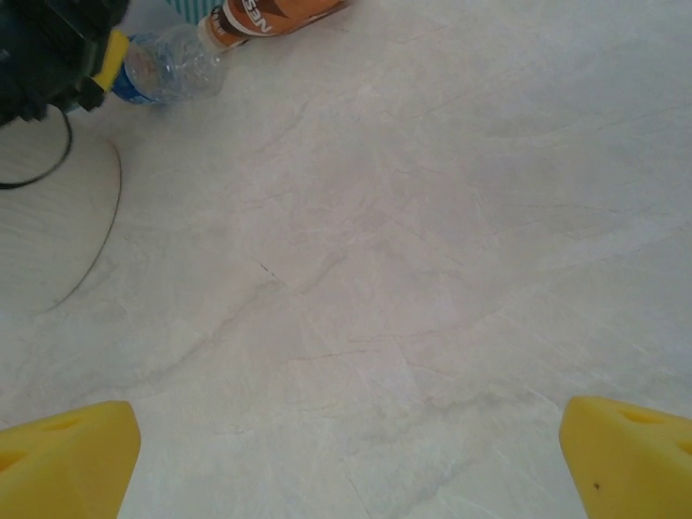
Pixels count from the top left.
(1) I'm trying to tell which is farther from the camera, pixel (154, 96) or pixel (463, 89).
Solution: Pixel (154, 96).
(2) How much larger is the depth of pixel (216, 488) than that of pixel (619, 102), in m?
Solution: 0.058m.
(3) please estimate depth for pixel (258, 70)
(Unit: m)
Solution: 0.389m.
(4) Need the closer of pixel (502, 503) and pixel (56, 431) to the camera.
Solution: Pixel (56, 431).
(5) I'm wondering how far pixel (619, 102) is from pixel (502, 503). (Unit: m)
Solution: 0.211m.
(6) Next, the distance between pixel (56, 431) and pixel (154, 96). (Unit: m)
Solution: 0.385m.
